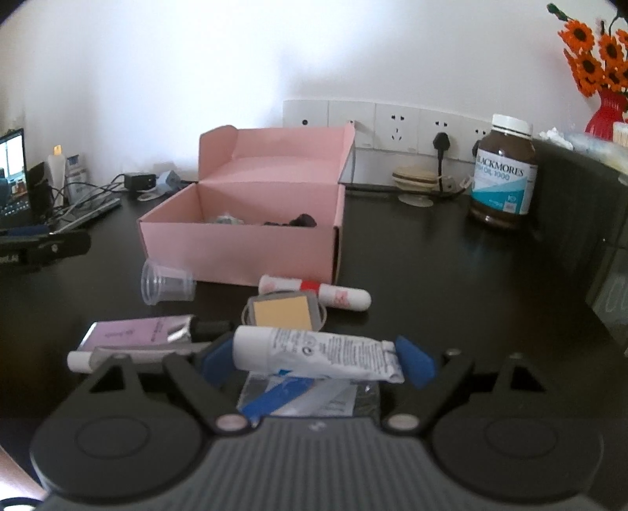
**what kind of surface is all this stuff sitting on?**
a dark, shiny desk or tabletop

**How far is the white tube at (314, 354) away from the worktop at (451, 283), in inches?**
7.4 in

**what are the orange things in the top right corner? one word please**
flowers

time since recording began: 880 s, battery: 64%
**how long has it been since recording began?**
it's been 880 s since recording began.

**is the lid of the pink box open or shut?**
the lid of the pink box is open.

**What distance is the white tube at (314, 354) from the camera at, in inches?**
4.6 in

